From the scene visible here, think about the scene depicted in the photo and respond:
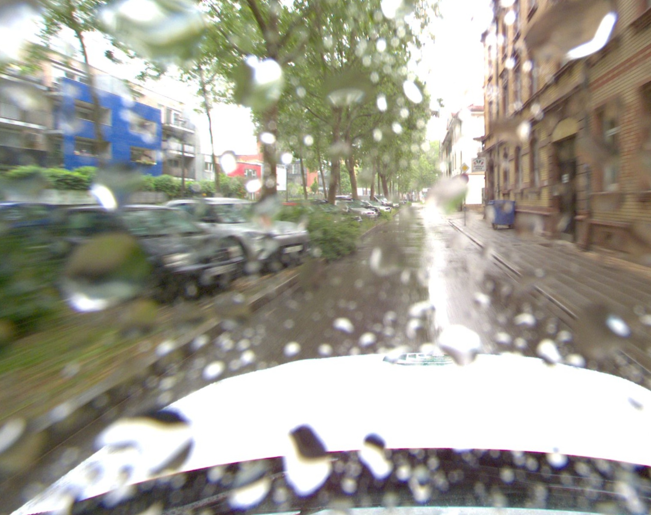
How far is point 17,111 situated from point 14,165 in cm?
450

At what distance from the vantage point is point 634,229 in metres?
7.35

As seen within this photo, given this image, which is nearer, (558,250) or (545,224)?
(558,250)

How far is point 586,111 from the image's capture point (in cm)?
907

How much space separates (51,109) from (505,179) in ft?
110

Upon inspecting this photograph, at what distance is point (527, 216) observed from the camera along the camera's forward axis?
1520 cm

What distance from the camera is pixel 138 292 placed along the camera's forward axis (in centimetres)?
703

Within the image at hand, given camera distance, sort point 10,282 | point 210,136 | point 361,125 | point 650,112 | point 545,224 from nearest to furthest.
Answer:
point 10,282
point 650,112
point 545,224
point 210,136
point 361,125

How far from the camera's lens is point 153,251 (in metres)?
6.85

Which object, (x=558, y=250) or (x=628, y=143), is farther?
(x=558, y=250)

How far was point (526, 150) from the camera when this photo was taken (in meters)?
15.0

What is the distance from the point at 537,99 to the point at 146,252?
13.1 metres

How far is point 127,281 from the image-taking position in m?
7.18

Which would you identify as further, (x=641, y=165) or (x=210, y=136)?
(x=210, y=136)

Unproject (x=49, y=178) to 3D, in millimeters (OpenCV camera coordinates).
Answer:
(-16346, -5062, 28991)

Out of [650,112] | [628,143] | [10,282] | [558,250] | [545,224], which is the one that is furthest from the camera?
[545,224]

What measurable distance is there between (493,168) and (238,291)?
68.0 ft

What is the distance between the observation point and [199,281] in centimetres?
703

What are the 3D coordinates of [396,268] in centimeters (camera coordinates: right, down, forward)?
(159, 23, 892)

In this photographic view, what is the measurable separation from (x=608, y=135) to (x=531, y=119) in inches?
214

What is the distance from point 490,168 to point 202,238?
21015 mm

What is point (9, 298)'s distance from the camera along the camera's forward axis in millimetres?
5108

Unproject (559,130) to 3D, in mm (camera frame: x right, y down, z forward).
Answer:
(7071, -3732, 11025)
